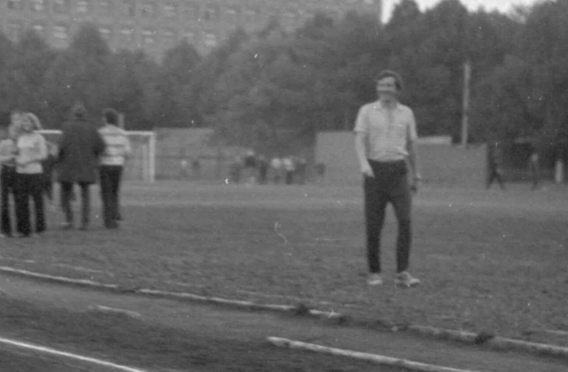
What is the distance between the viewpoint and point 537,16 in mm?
80878

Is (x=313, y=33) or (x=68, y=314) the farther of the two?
(x=313, y=33)

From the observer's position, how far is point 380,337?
10.4 meters

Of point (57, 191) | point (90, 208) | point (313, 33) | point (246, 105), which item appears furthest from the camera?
point (246, 105)

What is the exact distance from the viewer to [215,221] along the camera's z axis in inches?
1163

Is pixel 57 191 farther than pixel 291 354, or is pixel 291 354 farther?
pixel 57 191

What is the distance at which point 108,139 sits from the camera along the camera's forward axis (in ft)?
80.0

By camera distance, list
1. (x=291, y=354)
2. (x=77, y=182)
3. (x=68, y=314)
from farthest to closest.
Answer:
(x=77, y=182) > (x=68, y=314) > (x=291, y=354)

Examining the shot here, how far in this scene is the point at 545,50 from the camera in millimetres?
79982

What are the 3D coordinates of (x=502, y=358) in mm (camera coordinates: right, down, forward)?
(1235, 983, 9424)

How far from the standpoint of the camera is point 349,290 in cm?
1405

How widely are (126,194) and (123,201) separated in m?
7.51

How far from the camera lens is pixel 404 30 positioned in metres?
74.8

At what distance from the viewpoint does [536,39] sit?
264ft

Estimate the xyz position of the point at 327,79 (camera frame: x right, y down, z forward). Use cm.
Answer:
(186, -461, 7180)

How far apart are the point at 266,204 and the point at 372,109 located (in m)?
27.4

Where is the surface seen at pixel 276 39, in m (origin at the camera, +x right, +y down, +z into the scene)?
(-0.31, -5.74, 64.71)

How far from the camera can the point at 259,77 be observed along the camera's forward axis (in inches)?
2880

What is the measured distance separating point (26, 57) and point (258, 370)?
17.7 meters

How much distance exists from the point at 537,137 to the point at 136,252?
62.3 m

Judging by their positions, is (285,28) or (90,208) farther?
(285,28)

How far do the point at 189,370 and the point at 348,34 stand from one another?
56.9 metres

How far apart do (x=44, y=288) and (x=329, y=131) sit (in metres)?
65.2
